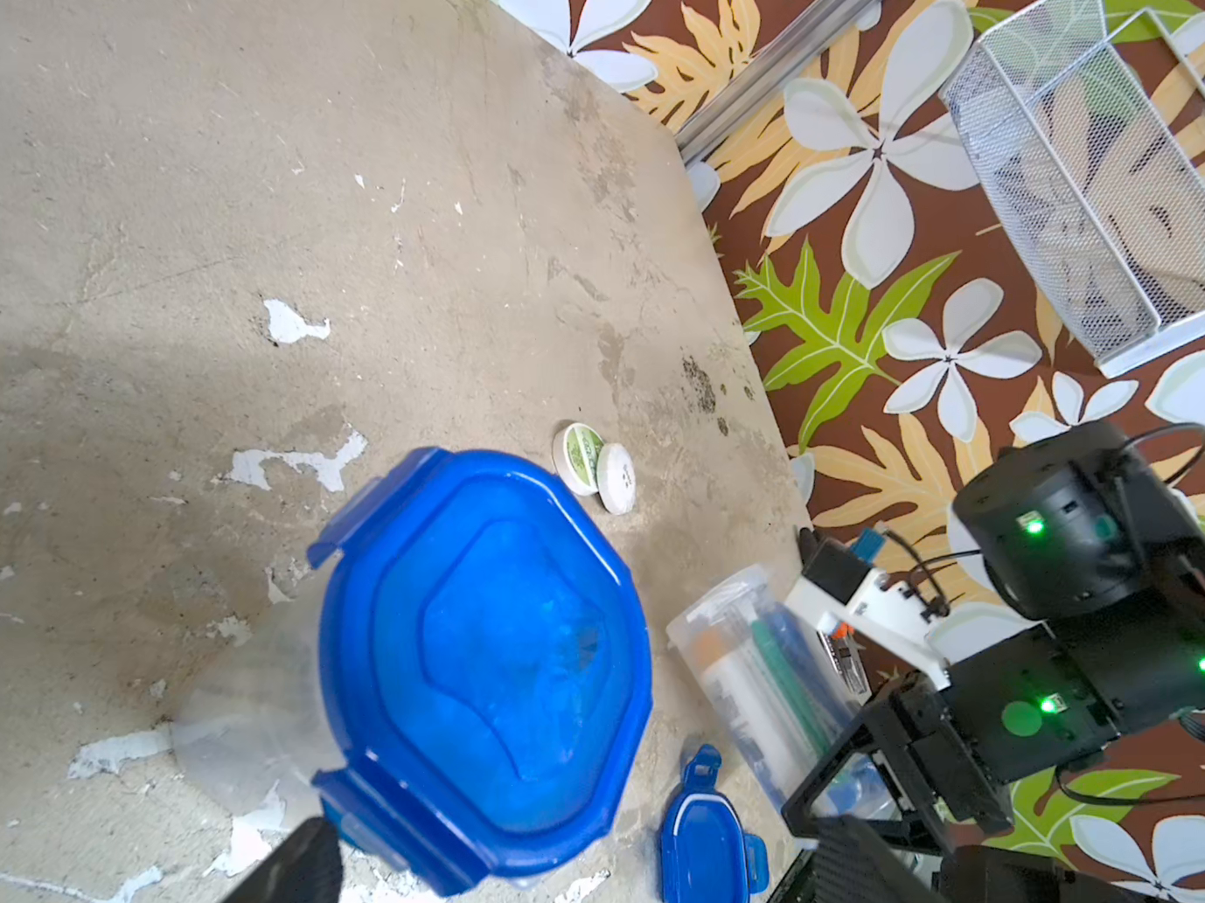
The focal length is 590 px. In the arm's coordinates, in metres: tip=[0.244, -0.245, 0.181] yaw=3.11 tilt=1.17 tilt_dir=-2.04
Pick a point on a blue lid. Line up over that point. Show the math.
Blue lid: at (484, 646)
Where the gripper would land: (506, 855)
Gap right in the image ≈ -0.009 m
Gap up in the image ≈ 0.035 m
Image right, in the arm's axes = (cos(yaw), sin(yaw)) = (cos(3.11), sin(3.11)) = (-1.000, 0.032)
Image up, in the arm's axes = (-sin(yaw), cos(yaw)) = (-0.032, -1.000)
Move = gap right × image right + gap up × image up = -0.009 × (-1.000, 0.032) + 0.035 × (-0.032, -1.000) = (0.008, -0.035) m
Target = tip + move = (0.244, -0.245) + (0.008, -0.035) = (0.252, -0.280) m
Length of the move = √(0.008² + (-0.035)²) = 0.036 m
Lined up before moving (within 0.02 m)? 0.036 ≥ 0.02, so no
